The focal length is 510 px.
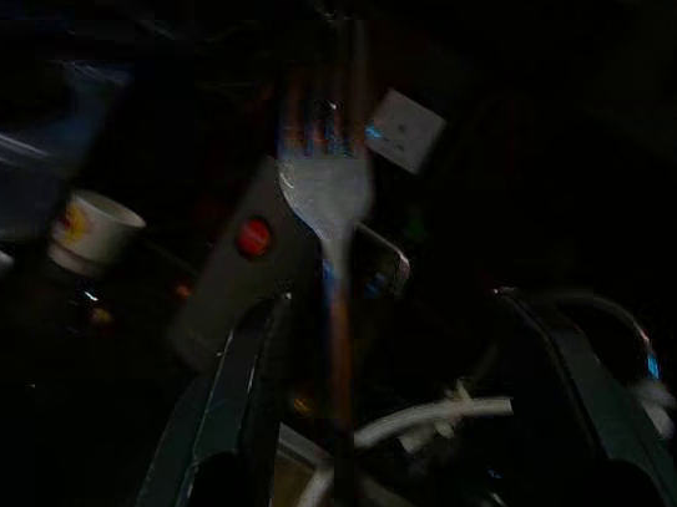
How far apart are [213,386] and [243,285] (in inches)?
18.21

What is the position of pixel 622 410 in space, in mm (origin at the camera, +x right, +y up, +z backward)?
(41, -23, -72)

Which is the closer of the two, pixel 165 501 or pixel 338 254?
pixel 165 501

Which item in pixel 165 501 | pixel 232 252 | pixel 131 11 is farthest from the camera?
pixel 232 252

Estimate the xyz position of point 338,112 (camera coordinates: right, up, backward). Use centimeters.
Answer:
(0.0, 4.1, -14.3)

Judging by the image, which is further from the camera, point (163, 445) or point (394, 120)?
point (394, 120)

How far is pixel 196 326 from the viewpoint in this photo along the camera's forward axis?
54.9cm

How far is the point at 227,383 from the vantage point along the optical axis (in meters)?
0.08

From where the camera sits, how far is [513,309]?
96mm

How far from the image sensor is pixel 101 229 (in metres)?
0.58

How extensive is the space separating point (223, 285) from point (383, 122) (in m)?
0.29

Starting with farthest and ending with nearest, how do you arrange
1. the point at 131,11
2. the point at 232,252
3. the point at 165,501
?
the point at 232,252 > the point at 131,11 > the point at 165,501

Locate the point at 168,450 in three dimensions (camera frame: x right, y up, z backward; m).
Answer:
(-0.023, -0.027, -0.072)

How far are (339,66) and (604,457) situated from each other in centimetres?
11.6

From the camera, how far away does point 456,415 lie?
49.5 cm

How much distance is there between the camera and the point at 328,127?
143 mm

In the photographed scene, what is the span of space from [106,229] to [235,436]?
574 mm

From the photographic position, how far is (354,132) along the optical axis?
144 millimetres

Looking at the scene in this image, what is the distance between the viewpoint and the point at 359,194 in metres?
0.14

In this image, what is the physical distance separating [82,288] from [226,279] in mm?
173

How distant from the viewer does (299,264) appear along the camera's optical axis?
534 millimetres

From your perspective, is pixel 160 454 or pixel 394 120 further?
pixel 394 120
